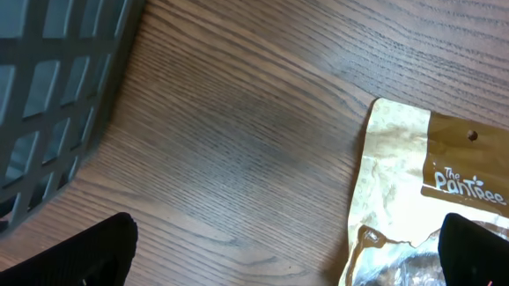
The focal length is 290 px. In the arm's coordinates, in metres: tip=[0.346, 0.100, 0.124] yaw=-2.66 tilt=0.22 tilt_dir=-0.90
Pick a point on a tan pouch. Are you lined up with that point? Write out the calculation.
Tan pouch: at (446, 164)
Going straight down, the gripper lands at: (289, 131)
Error right in the image: about 0.115 m
Error up in the image: about -0.018 m
Image right, in the arm's axes = (cos(yaw), sin(yaw)) = (cos(-2.66), sin(-2.66)) = (-0.886, -0.463)
Image up, in the arm's axes = (-sin(yaw), cos(yaw)) = (0.463, -0.886)
Move = error right * image right + error up * image up = 0.115 * (-0.886, -0.463) + (-0.018) * (0.463, -0.886) = (-0.110, -0.037) m
Target = tip + move = (0.346, 0.100) + (-0.110, -0.037) = (0.236, 0.063) m
Length of the move = sqrt((-0.110)^2 + (-0.037)^2) = 0.116 m
Lined up (within 0.02 m)? 0.116 >= 0.02, so no
